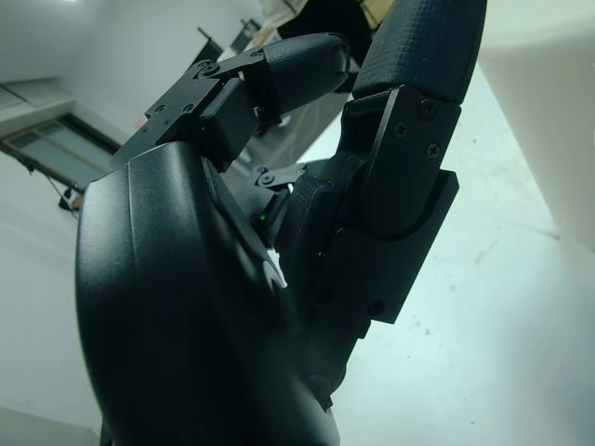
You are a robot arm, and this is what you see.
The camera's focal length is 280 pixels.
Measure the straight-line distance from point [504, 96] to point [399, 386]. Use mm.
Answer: That's roughly 223 millimeters.
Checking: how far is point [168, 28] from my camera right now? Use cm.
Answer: I'd say 331.5 centimeters.
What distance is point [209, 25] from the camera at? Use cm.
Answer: 328.7 centimeters from the camera.
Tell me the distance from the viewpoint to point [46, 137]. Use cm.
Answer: I'd estimate 327.0 centimeters.
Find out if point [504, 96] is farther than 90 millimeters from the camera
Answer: yes
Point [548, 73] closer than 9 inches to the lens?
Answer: yes
